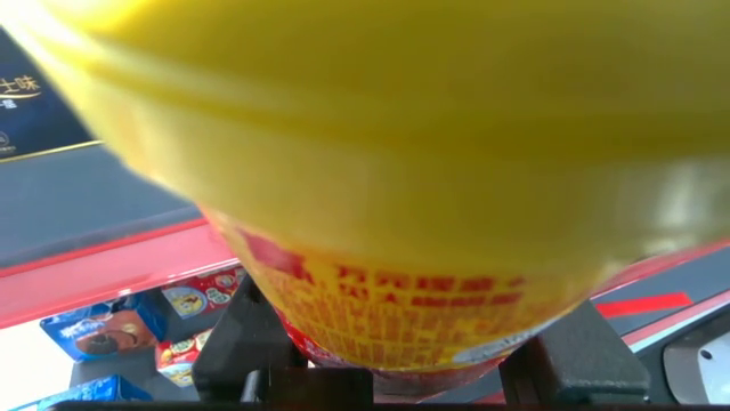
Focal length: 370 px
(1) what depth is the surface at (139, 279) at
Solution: That's 10.2 in.
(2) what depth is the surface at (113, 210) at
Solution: That's 10.5 in.
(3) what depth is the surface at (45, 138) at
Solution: That's 11.7 in.
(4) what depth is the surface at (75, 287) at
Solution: That's 9.8 in.
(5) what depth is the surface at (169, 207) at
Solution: That's 10.5 in.
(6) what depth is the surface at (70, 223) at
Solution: That's 10.2 in.
